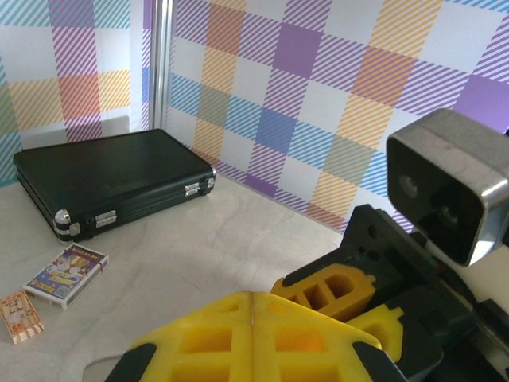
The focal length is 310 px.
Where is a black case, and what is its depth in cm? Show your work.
Location: (94, 186)
Endpoints: (32, 198), (214, 169)
Span in pixels = √((214 − 32)² + (198 − 169)²) = 184 px
Actual span ≈ 31.1 cm
Distance from the camera = focal length × actual span ÷ span in pixels = 310 × 31.1 ÷ 184 = 52.4 cm
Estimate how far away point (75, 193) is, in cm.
47.4
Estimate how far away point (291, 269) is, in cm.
53.0
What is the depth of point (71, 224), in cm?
44.5
